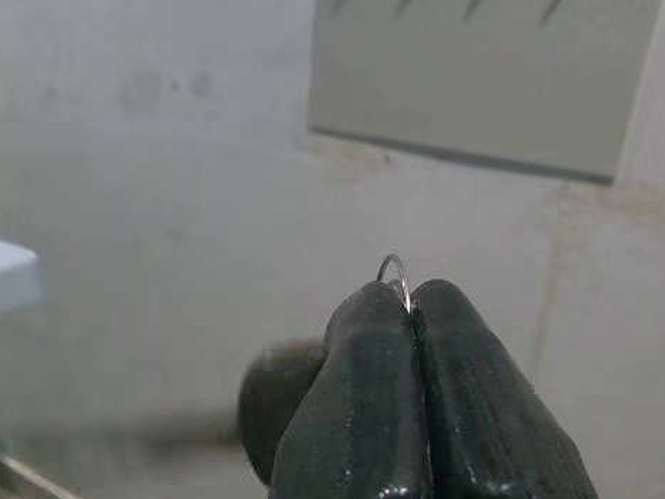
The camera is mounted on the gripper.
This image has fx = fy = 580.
I'd like the distance from the camera to the surface at (209, 14).
=> 62.6 centimetres
Can you tell how far the surface at (596, 105) is from the camera?
=> 44.6 centimetres
Which is closer to where the photo was taken from, the surface at (651, 372) or the surface at (438, 484)?
=> The surface at (438, 484)
For the log: distance between the surface at (438, 484) and the surface at (651, 372)?
=> 49.8 centimetres
What depth would a depth sensor at the camera report for the surface at (611, 227)?
=> 46.5 centimetres
camera to the surface at (356, 352) distance pls
=> 7.2 centimetres
